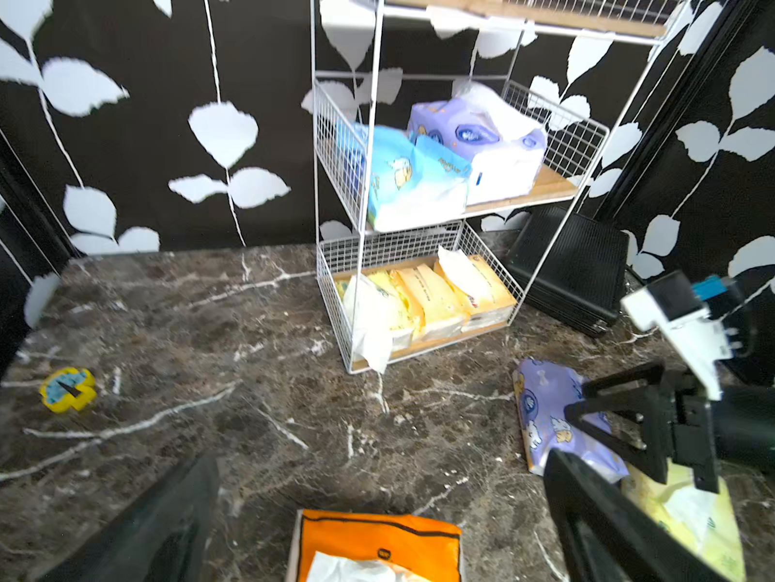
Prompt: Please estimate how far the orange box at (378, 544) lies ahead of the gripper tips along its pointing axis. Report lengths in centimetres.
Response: 9.2

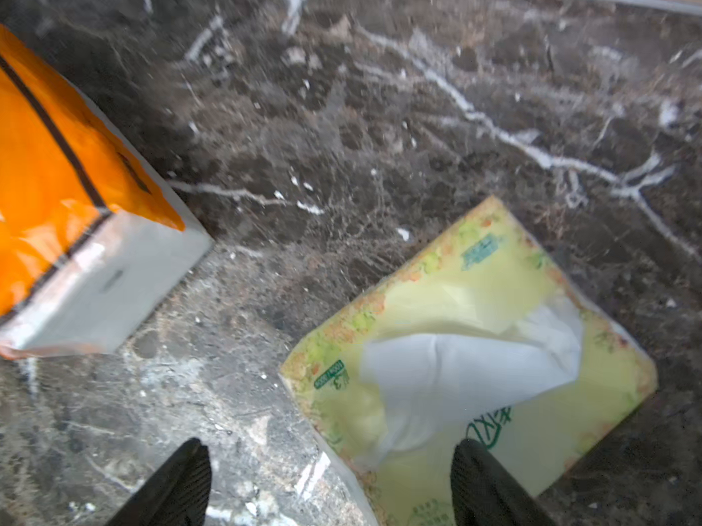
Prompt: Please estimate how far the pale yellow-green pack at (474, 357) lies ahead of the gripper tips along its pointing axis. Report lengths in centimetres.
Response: 3.3

